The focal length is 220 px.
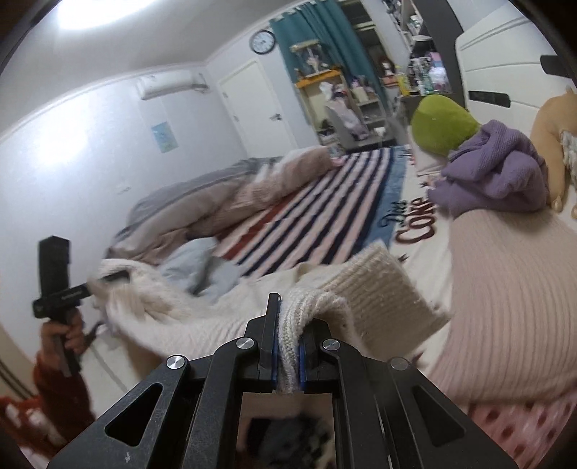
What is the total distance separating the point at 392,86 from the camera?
200.4cm

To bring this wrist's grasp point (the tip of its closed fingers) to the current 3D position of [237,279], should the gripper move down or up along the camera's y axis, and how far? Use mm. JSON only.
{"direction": "down", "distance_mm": 53}

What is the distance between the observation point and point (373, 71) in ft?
6.378

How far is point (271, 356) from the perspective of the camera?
0.072 meters

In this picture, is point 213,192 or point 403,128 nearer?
point 213,192

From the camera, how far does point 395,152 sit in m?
1.013

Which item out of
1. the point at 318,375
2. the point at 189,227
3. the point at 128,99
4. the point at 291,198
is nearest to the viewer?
the point at 318,375

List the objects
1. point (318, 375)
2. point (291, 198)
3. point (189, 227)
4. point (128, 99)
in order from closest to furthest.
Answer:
1. point (318, 375)
2. point (189, 227)
3. point (291, 198)
4. point (128, 99)

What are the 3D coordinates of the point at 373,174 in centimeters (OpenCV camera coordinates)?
(38.2, -29.6, 86.0)

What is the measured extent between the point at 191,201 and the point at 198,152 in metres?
2.581

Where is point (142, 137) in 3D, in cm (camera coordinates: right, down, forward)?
(-177.4, -133.7, 214.4)

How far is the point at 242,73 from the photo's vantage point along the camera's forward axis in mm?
2715

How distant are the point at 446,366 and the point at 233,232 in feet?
2.716

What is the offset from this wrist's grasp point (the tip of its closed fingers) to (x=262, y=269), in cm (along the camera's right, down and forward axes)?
(-5.9, 3.1, 46.3)

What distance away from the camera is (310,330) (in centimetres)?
8.6

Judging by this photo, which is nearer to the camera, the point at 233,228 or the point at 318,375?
the point at 318,375

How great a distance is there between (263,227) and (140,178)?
7.409ft

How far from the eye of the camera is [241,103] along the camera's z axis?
3092mm

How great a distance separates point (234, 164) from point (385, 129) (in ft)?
4.943

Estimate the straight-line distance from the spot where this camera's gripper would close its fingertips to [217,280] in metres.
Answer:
0.459

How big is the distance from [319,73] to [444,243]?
107.54 inches

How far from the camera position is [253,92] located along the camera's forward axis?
289.1 centimetres

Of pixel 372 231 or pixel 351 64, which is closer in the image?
pixel 372 231

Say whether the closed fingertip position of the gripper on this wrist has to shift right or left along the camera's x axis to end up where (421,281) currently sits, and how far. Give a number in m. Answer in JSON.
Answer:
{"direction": "right", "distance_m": 0.251}

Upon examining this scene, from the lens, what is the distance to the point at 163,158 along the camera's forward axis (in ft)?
7.944

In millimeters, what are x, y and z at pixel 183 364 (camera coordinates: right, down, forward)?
(-35, 41, 63)

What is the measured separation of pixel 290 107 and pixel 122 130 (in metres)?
2.350
